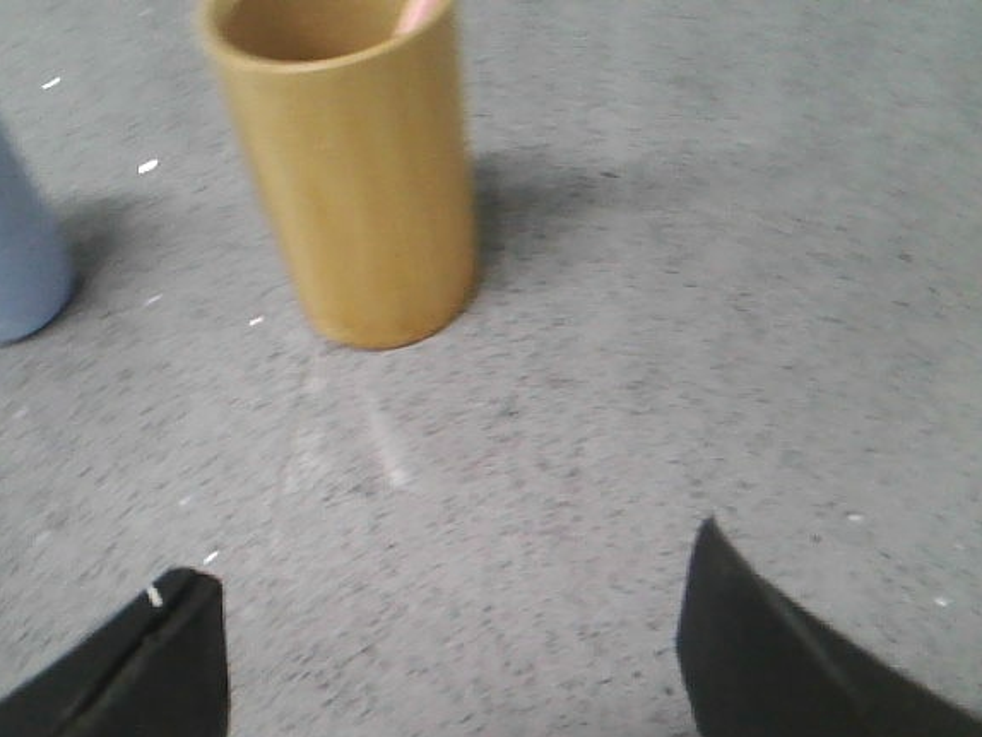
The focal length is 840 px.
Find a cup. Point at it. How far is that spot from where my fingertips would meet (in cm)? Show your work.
Where the fingertips would meet: at (452, 621), depth ~ 11.7 cm
Cup: at (346, 106), depth ~ 25.1 cm
Ahead = object depth - fingertip depth = 25.1 - 11.7 = 13.4 cm
Right of the fingertips ~ -2.8 cm
Down from the fingertips ~ -11.6 cm
Total distance = sqrt(ahead**2 + right**2 + down**2) = sqrt(13.4**2 + (-2.8)**2 + (-11.6)**2) = 17.9 cm
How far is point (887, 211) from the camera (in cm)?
34.8
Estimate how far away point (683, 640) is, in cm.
11.3
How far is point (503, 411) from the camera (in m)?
0.320
